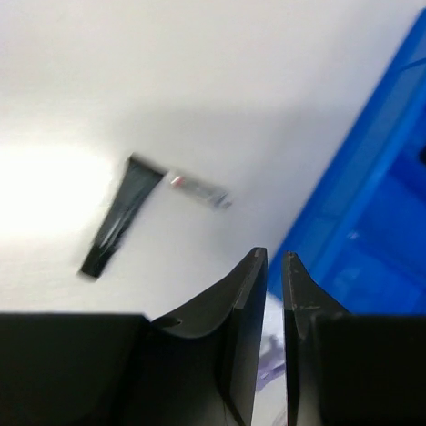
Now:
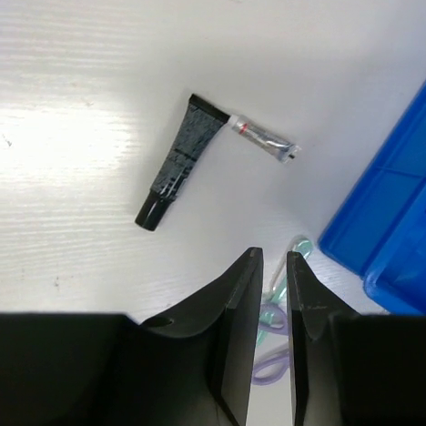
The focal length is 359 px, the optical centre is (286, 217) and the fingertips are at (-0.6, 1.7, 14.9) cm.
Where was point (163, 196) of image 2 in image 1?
[105, 246]
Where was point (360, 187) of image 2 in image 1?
[292, 230]
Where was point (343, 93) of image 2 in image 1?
[272, 146]
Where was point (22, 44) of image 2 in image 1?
out of view
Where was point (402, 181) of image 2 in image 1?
[329, 223]
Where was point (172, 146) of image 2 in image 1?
[113, 201]
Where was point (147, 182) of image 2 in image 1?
[89, 237]
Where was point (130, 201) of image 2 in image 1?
[73, 255]
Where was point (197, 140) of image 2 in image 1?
[136, 195]
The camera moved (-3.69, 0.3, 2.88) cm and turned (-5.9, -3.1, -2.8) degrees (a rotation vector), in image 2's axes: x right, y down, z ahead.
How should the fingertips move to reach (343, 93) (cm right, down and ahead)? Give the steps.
Same point in image 1: (272, 146)
Lens distortion: small
With the camera's turn undone = (272, 146) rotated by (5.9, 3.1, 2.8) degrees = (296, 107)
Disparity in x = 296 - 343 = -47 px
Pixels from centre = 296 - 286 = 10 px
Depth = (focal length * move right - pixels from centre * move ahead) / disparity = (359 * (-3.69) - 10 * 2.88) / (-47) = (-1324.71 - 28.8) / (-47) = -1353.51 / (-47) = 28.8 cm
Right of the camera = (x - centre x) * depth / focal length = (343 - 286) * 28.8 / 359 = 4.6 cm
Down from the camera = (y - centre y) * depth / focal length = (93 - 217) * 28.8 / 359 = -9.9 cm
Offset = (right, down, depth) - fingertips = (4.6, -9.9, 28.8) - (-0.6, 1.7, 14.9) = (5.2, -11.6, 13.9) cm
Would the fingertips close on that exact spot? no
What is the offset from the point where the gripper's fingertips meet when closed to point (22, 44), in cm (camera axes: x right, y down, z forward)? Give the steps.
Same point in image 1: out of view, so can't triangulate
Estimated depth: about 20.8 cm
Right of the camera: about -15.5 cm
Down from the camera: about -10.2 cm
Offset = (right, down, depth) - fingertips = (-15.5, -10.2, 20.8) - (-0.6, 1.7, 14.9) = (-14.9, -11.9, 5.9) cm
Would the fingertips close on that exact spot? no
